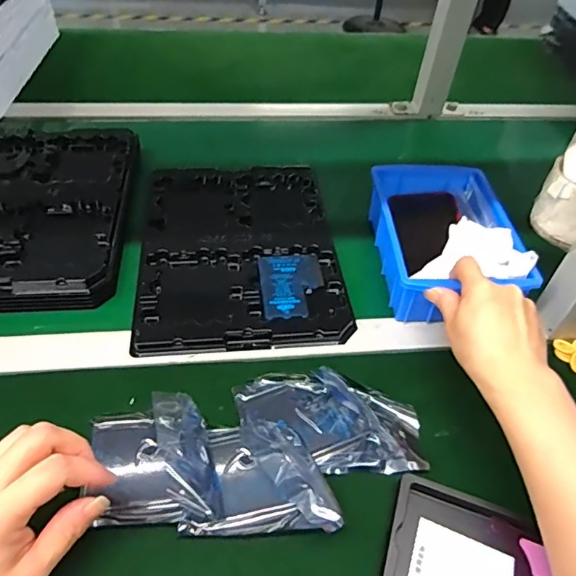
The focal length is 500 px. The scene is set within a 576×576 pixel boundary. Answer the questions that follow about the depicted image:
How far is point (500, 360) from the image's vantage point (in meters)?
0.367

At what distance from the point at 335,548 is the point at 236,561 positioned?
0.070 meters

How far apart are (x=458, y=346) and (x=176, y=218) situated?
35.6cm

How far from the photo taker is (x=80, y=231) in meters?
0.543

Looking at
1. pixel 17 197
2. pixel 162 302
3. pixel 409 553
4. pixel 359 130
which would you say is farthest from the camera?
pixel 359 130

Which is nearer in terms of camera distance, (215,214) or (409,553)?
(409,553)

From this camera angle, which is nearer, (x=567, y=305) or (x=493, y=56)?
(x=567, y=305)

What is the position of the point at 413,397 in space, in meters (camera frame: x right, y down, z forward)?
(0.112, 0.098, 0.445)

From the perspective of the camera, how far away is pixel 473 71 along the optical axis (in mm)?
998

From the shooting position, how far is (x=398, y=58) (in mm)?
988

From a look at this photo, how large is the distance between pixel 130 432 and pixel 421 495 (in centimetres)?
23.1

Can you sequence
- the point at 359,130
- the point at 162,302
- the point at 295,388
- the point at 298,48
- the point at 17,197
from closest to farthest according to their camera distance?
1. the point at 295,388
2. the point at 162,302
3. the point at 17,197
4. the point at 359,130
5. the point at 298,48

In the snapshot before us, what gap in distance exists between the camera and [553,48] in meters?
1.026

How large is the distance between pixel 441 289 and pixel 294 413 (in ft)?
0.567

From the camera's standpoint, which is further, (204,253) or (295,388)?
(204,253)

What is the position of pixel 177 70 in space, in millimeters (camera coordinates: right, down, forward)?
(-189, -373, 854)

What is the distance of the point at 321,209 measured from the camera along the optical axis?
0.621 m

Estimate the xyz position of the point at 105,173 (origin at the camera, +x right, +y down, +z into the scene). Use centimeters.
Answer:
(-22.4, -14.1, 61.2)

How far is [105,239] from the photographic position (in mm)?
527

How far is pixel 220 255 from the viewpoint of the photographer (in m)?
0.551

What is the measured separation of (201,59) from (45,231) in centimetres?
47.9

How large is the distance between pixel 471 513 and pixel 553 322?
0.219m

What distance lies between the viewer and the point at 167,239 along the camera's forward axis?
564 mm
